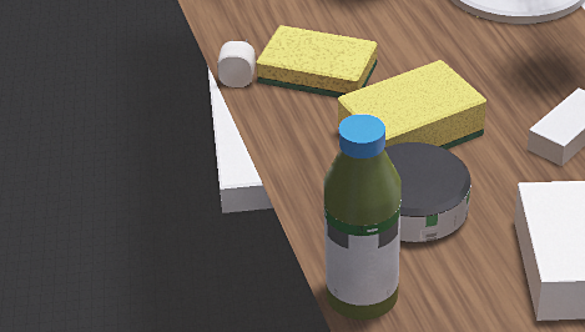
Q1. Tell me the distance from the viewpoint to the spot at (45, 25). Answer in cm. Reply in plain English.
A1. 285.2 centimeters, roughly.

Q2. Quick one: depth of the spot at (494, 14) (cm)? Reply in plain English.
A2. Maybe 115.7 centimeters.

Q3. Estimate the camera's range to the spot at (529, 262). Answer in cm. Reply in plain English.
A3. Approximately 89.9 centimeters.

